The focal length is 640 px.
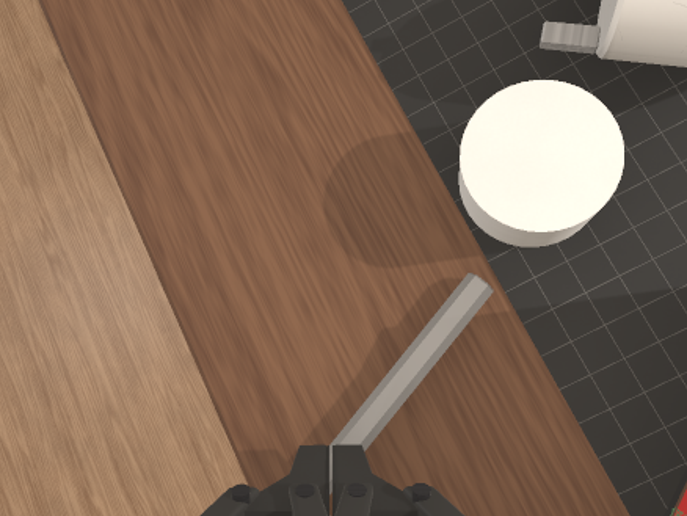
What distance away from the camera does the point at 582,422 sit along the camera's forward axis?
0.18m

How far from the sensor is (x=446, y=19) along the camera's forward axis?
203 millimetres

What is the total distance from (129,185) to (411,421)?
119 mm

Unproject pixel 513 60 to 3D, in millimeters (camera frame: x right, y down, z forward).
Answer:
(52, -60, 198)

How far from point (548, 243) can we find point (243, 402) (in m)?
0.10

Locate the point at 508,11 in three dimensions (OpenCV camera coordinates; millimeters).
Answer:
(51, -76, 200)

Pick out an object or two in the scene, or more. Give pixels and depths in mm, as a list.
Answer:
- cap (538, 162): 169 mm
- hex key (413, 366): 181 mm

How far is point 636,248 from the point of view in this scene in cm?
18.3

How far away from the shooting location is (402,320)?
0.629ft

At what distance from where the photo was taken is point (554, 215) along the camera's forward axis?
0.17 m

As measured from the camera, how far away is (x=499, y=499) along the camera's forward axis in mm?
180

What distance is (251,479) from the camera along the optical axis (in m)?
0.19

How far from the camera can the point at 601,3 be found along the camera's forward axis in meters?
0.19

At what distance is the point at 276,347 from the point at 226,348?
0.64 inches

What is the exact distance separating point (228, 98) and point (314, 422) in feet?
0.36
